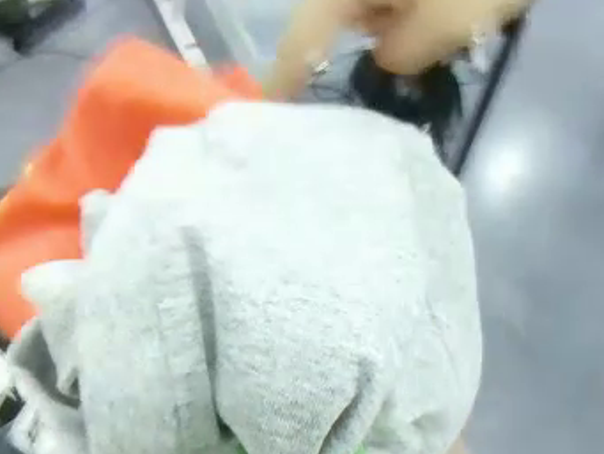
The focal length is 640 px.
(1) Hey, which is nearer the camera, pixel (429, 243) or pixel (117, 316)? Return JSON.
Solution: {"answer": "pixel (117, 316)"}
(2) So which is further, pixel (312, 48) or pixel (181, 238)? Return JSON.
Solution: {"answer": "pixel (312, 48)"}
(3) Farther one, pixel (222, 265) or pixel (330, 128)? Return JSON.
Solution: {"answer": "pixel (330, 128)"}
(4) what depth is pixel (493, 266) at
I need it in inches. Return JSON.
Solution: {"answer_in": 66.9}
(5) what's the real distance pixel (222, 265) to pixel (312, 48)
I need it in inches. Return JSON.
Solution: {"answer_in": 6.3}
